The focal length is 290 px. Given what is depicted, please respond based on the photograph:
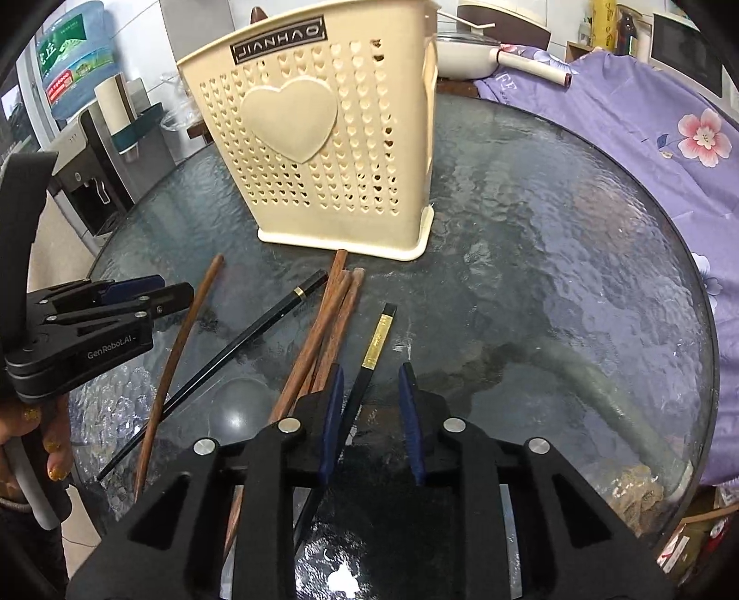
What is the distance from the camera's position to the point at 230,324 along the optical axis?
17.3 centimetres

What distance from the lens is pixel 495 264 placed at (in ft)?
0.585

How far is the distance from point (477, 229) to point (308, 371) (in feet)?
0.511

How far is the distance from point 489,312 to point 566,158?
0.291 meters

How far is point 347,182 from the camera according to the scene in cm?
14.9

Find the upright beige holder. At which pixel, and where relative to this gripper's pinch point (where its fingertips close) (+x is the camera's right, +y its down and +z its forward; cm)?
[324, 153], offset (-2.5, -11.4, 0.8)

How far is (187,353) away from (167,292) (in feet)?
0.143

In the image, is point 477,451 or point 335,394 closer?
point 477,451

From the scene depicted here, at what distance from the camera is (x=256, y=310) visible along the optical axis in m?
0.177

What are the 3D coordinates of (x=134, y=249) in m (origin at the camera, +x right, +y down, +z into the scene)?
(-0.287, -0.060, 0.255)

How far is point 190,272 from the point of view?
210mm

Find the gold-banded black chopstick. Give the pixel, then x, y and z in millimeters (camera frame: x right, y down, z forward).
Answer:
(377,344), at (4, 25, 149)

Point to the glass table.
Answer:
[578, 231]

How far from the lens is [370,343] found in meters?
0.152

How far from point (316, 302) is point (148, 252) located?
0.228 metres

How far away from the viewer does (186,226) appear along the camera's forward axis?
10.11 inches

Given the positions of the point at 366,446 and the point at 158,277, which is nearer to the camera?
the point at 366,446

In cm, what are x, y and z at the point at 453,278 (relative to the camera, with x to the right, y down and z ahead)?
(5.3, -1.2, 17.5)

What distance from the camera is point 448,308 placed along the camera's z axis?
0.533 ft

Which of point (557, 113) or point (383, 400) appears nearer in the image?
point (383, 400)
